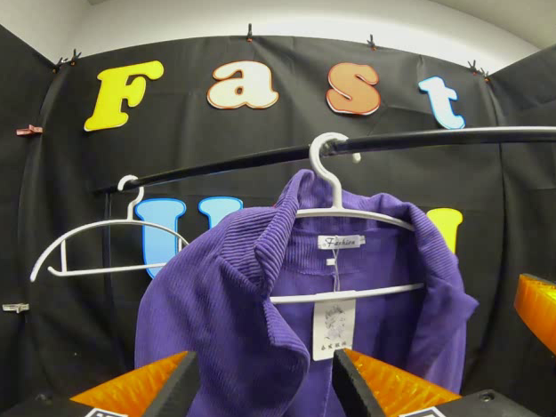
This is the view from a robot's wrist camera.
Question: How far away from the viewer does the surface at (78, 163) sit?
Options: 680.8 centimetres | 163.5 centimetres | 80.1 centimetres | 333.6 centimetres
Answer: 80.1 centimetres

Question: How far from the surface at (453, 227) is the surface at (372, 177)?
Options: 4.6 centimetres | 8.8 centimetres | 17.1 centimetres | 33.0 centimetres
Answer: 33.0 centimetres

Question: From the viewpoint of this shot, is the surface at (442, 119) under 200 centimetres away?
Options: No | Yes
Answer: Yes

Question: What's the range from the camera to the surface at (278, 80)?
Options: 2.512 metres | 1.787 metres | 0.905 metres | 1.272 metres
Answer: 0.905 metres

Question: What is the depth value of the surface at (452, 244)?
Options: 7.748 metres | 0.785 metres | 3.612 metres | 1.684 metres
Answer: 0.785 metres

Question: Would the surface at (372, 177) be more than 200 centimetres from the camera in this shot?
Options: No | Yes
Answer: No

